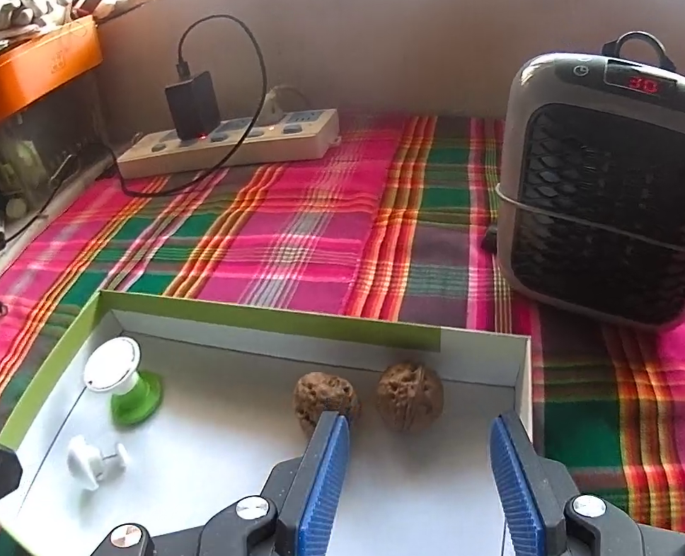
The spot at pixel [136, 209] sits 40 cm from the camera.
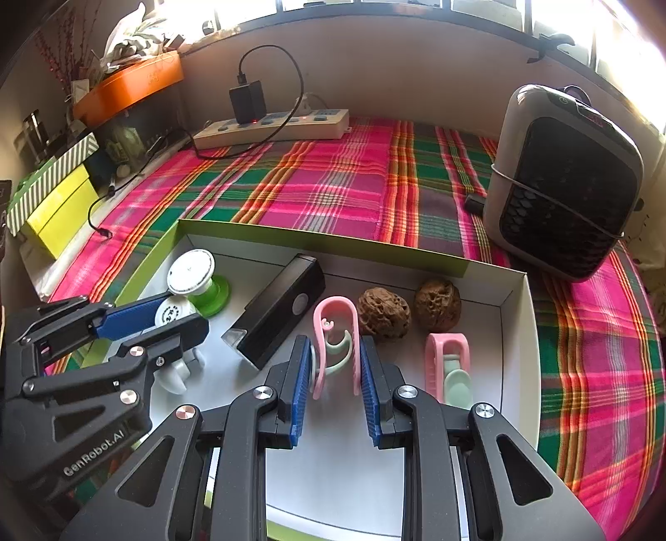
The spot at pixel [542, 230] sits 13 cm from the camera.
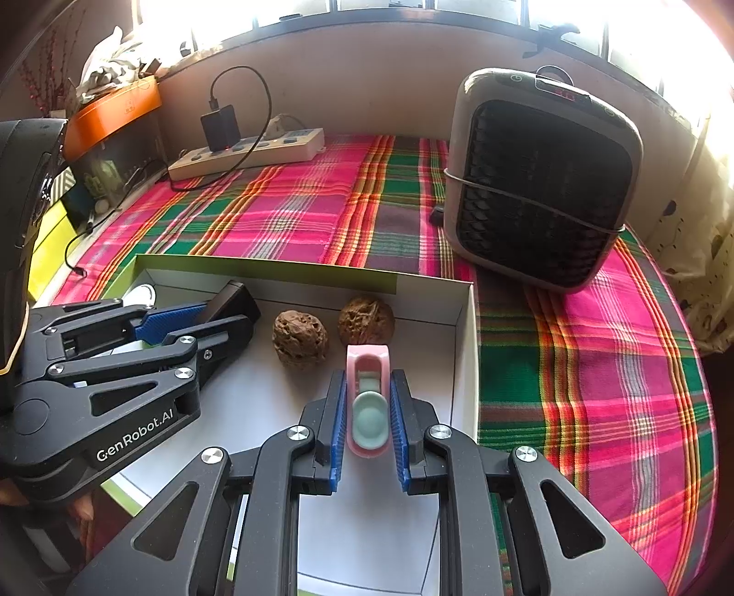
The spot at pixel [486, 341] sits 15 cm from the camera.
